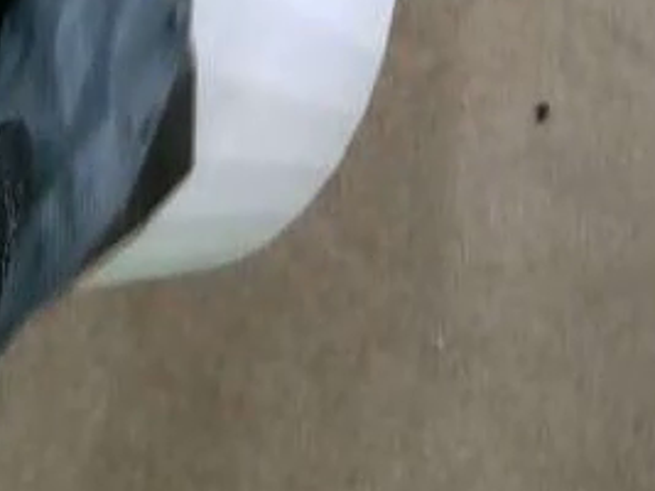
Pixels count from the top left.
> how far away is the point at 560,251 from the camera in this shot
Roughly is fine. Use a full sentence.
Measured from the camera, the point at 560,251 is 0.48 meters away.
> Under 0.4 meters from the camera, the point at 288,259?
no
> Let me check the distance from the point at 288,259 to the point at 560,251. Roughly is fine. Use a full sentence.
The direct distance between the point at 288,259 and the point at 560,251 works out to 0.16 meters.
> I'd like the distance from the camera to the point at 494,146. Roughly is fine. Use a full sentence.
The camera sees the point at 494,146 at a depth of 0.50 meters.
> Give the depth of the point at 634,452 relative to the camera. Roughly is fine. Use a full sentence.
The range from the camera to the point at 634,452 is 0.44 meters.
> What distance separates the point at 195,391 from the camera? Roughly is fine. Use a full sentence.
The camera sees the point at 195,391 at a depth of 0.47 meters.
> Has the point at 641,435 got more than 0.18 meters of space between it and the camera?
yes
> the camera and the point at 415,256 more than 1.1 meters apart?
no
